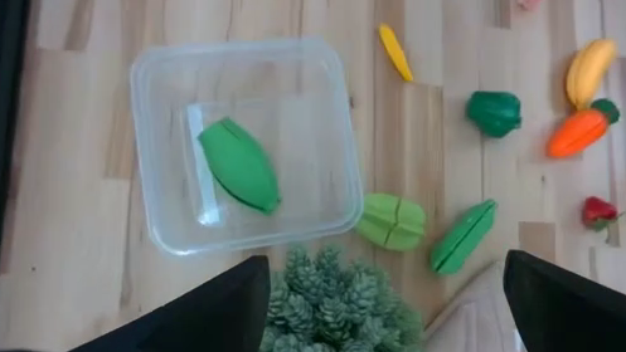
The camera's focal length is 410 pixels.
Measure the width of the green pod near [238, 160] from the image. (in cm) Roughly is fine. Probably around 5 cm.
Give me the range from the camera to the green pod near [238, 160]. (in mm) Looks like 344 mm.
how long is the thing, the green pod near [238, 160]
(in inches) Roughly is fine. Maybe 3 in.
